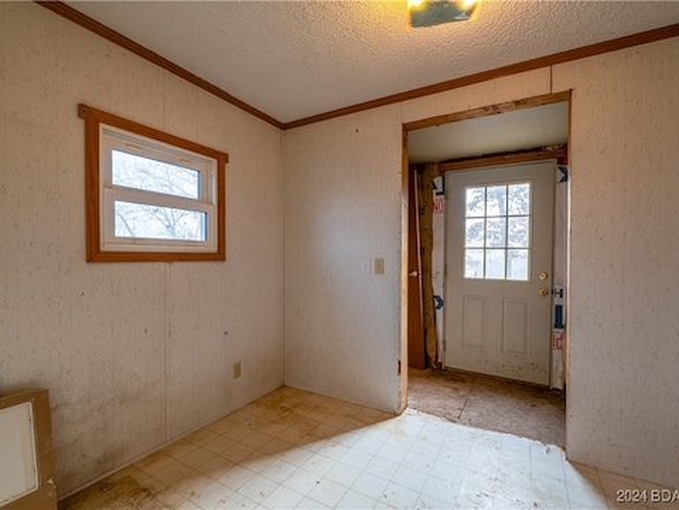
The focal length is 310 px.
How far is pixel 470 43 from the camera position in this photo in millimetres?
1755

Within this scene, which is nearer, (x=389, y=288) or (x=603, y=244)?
(x=603, y=244)

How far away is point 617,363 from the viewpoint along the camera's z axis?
5.84 ft

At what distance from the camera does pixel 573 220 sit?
6.17 ft

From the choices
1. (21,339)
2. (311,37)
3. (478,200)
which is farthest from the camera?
(478,200)

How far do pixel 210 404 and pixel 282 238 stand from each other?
4.74 feet

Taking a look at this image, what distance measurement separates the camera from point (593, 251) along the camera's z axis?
184 centimetres

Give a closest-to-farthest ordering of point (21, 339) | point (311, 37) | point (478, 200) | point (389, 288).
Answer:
point (21, 339)
point (311, 37)
point (389, 288)
point (478, 200)

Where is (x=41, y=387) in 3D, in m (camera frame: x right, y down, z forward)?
(-1.39, 0.61, 1.42)

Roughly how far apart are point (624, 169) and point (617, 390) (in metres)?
1.23

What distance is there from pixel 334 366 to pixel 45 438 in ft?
5.90

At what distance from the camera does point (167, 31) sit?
164 centimetres

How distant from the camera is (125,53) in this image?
1724mm

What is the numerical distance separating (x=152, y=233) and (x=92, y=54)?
0.96m

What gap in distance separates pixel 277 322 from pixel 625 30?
2.98m

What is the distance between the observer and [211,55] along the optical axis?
6.04 ft

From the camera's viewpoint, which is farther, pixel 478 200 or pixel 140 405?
pixel 478 200

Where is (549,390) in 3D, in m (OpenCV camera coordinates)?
(1.91, 1.23, 2.88)

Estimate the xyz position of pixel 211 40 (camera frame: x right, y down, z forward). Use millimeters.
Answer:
(-710, -1183, 1705)

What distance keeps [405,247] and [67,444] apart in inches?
90.7

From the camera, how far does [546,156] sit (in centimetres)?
294

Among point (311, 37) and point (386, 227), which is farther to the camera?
point (386, 227)

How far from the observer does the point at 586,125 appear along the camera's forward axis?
1.85 meters
